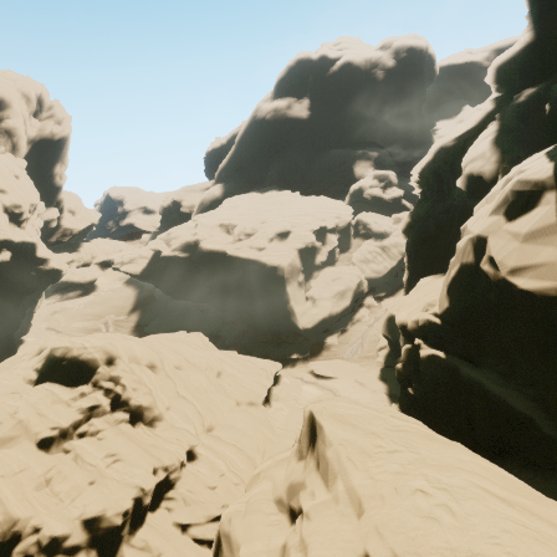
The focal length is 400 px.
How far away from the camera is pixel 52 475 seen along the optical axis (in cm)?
1760

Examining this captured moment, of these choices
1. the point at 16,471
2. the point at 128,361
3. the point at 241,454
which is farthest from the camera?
the point at 241,454

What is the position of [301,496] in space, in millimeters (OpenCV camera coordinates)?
(583, 5848, 11632)

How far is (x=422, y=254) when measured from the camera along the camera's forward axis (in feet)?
101

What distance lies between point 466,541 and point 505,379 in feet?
31.9

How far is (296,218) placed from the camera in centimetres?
5575

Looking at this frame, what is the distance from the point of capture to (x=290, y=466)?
43.4 feet

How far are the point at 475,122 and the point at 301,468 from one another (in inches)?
1013

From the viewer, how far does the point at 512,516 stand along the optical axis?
9.63 metres

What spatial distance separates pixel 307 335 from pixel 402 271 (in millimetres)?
17295

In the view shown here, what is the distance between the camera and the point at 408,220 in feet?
108

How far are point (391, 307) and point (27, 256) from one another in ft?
145

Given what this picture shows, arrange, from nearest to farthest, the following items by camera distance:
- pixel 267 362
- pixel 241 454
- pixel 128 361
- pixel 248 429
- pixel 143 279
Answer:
pixel 128 361
pixel 241 454
pixel 248 429
pixel 267 362
pixel 143 279

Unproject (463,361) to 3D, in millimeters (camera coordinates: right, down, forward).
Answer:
(8073, 3501, 18495)

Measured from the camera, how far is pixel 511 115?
21736 millimetres

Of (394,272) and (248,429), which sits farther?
(394,272)

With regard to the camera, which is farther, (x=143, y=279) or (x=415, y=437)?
(x=143, y=279)

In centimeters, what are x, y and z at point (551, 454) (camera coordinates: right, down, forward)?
(998, 632, 1601)

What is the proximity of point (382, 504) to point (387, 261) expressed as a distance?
4535cm

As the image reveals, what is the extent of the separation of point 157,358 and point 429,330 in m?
15.2

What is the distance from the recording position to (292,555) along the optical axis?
33.6 ft

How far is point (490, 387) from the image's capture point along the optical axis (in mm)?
16415

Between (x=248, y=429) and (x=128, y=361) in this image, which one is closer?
(x=128, y=361)
